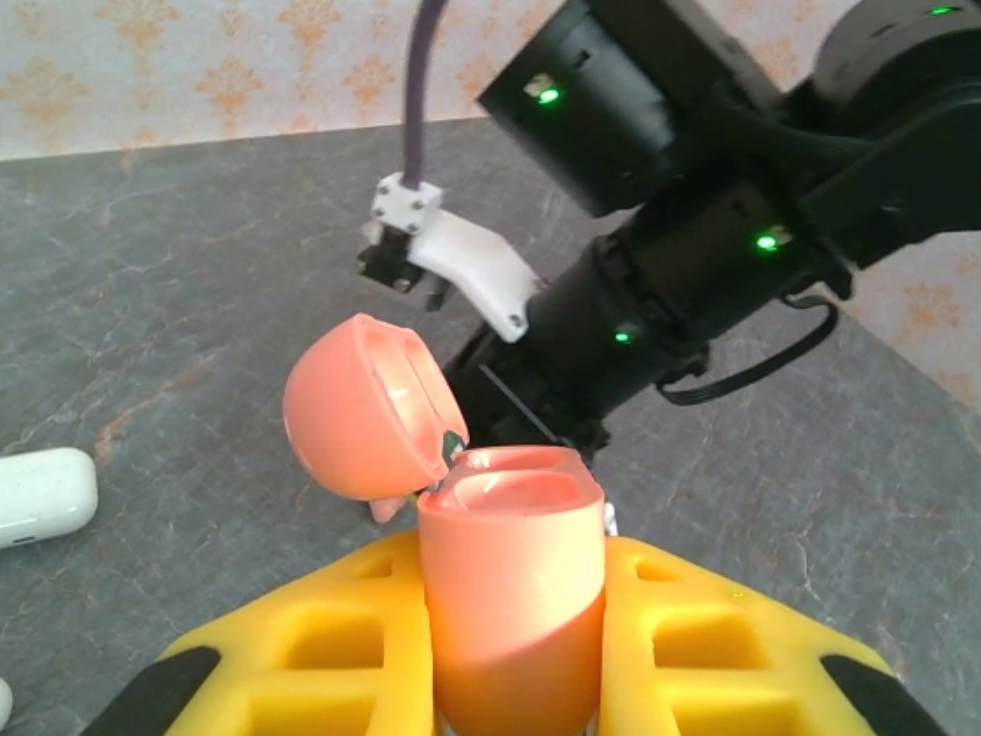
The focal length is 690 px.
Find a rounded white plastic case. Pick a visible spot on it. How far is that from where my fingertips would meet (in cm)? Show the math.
Where the fingertips would meet: at (517, 576), depth: about 9.4 cm
Rounded white plastic case: at (34, 496), depth: about 31.1 cm
Forward = object depth - fingertip depth = 31.1 - 9.4 = 21.7 cm
Right of the fingertips: about -21.8 cm
Down from the fingertips: about 4.5 cm
Distance = sqrt(forward^2 + right^2 + down^2) = sqrt(21.7^2 + (-21.8)^2 + 4.5^2) = 31.1 cm
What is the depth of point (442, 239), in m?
0.264
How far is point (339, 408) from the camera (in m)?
0.071
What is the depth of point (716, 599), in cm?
7.3
